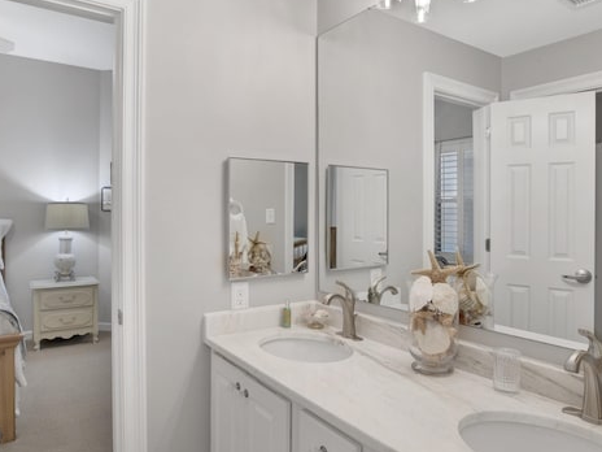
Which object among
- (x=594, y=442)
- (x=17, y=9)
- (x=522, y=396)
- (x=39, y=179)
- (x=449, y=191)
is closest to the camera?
(x=594, y=442)

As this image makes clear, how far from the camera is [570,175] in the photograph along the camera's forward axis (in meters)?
1.28

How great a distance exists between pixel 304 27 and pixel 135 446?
1951mm

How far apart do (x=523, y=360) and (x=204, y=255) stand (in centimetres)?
123

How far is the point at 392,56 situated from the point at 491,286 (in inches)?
39.3

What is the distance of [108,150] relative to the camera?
196 inches

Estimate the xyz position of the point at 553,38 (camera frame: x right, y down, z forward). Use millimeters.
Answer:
(732, -544, 1310)

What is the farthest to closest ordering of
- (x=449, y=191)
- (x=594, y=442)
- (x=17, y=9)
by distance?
(x=17, y=9) → (x=449, y=191) → (x=594, y=442)

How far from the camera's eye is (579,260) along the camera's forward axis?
50.6 inches

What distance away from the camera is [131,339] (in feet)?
5.68

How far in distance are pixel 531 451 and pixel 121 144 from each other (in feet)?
5.38

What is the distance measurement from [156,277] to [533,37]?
1.54 metres

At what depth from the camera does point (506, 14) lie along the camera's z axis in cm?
145

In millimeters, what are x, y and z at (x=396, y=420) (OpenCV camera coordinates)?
(237, 483, 1138)

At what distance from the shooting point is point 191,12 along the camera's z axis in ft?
6.04

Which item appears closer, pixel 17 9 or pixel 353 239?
pixel 353 239

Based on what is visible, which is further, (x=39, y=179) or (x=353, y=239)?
(x=39, y=179)

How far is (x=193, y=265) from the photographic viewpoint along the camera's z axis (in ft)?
6.12

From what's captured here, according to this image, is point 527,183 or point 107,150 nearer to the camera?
point 527,183

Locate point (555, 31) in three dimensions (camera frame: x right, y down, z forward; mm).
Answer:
(738, -562, 1308)

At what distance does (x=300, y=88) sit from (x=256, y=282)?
93 centimetres

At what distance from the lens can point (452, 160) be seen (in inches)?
63.0

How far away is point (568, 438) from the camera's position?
44.4 inches
